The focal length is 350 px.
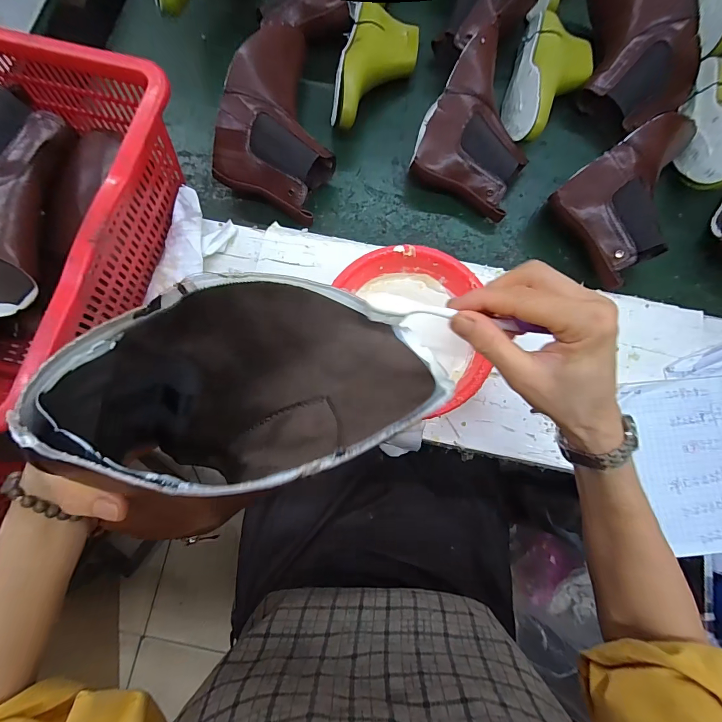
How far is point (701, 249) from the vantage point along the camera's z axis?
1.786 ft

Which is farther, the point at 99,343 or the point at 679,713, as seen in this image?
the point at 679,713

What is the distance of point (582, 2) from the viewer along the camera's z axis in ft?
1.964

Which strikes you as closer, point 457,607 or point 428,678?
point 428,678

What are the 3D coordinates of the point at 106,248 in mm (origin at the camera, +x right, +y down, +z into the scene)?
(-248, -109, 344)

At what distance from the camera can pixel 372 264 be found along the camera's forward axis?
1.347ft

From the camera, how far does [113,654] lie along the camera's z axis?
1011 millimetres

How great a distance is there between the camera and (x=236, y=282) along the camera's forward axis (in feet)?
0.707

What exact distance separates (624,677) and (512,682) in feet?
0.353

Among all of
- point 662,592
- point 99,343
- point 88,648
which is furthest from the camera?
point 88,648

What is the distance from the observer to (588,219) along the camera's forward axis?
0.474m

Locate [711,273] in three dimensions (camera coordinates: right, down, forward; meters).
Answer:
(0.534, -0.133, 0.543)

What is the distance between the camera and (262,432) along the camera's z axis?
0.802 ft

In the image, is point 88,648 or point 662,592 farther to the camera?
point 88,648

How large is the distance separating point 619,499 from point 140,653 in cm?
135.9

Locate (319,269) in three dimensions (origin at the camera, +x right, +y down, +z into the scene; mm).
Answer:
(-56, -121, 471)

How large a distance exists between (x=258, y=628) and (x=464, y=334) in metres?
0.256

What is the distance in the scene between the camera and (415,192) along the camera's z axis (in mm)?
541

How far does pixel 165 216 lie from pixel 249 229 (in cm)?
10.0

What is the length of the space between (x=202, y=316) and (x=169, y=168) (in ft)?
1.041

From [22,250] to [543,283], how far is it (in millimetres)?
472

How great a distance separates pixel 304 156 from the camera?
18.52 inches

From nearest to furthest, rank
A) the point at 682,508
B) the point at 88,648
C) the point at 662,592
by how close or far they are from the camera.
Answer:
the point at 662,592
the point at 682,508
the point at 88,648
